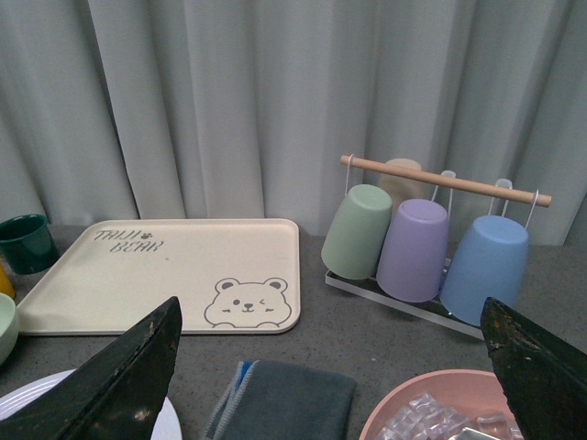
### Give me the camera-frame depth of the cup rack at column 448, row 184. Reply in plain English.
Depth: 0.448 m.

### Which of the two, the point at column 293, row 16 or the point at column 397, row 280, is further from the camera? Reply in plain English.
The point at column 293, row 16, it's more distant.

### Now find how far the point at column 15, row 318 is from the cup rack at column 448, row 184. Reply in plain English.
They're about 0.536 m apart.

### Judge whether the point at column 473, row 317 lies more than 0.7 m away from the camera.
no

